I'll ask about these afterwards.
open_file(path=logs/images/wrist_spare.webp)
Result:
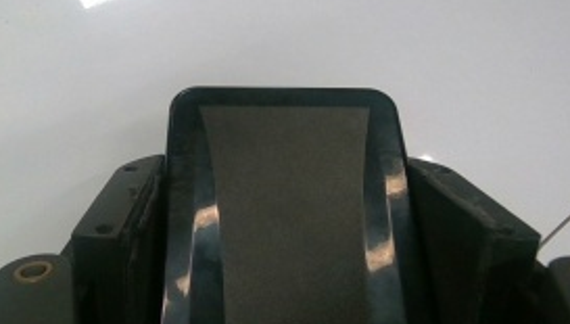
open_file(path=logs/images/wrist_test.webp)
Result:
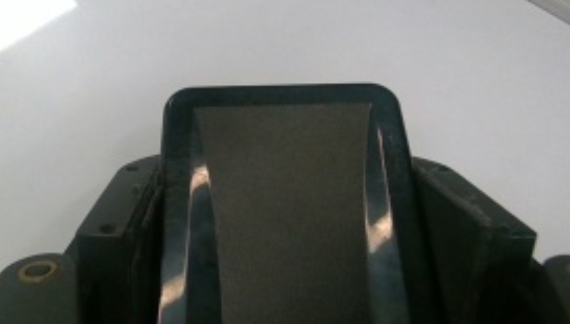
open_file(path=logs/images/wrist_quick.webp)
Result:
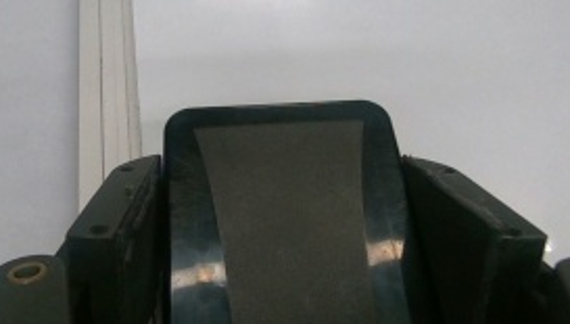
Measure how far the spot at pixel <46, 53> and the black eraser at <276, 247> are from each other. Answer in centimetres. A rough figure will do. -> 12 cm
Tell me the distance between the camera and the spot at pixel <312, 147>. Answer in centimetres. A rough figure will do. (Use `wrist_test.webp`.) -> 9 cm
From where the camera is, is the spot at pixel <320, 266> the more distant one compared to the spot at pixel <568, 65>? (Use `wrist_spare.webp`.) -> No
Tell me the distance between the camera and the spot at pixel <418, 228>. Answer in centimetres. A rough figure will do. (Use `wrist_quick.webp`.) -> 9 cm
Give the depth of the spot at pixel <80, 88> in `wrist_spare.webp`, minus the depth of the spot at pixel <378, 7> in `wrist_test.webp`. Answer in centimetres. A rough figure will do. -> -3 cm
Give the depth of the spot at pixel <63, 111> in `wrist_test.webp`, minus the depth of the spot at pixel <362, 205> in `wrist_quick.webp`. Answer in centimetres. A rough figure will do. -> 5 cm
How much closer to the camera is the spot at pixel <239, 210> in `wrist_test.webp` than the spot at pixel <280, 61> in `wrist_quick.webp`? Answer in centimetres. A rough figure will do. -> 7 cm
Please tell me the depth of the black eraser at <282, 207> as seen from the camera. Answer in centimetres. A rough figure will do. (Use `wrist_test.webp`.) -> 9 cm
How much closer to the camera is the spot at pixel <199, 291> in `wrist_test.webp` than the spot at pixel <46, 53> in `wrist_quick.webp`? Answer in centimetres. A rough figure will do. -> 7 cm
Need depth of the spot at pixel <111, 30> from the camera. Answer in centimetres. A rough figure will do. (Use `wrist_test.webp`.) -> 16 cm
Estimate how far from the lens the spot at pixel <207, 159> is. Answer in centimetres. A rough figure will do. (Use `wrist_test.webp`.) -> 9 cm
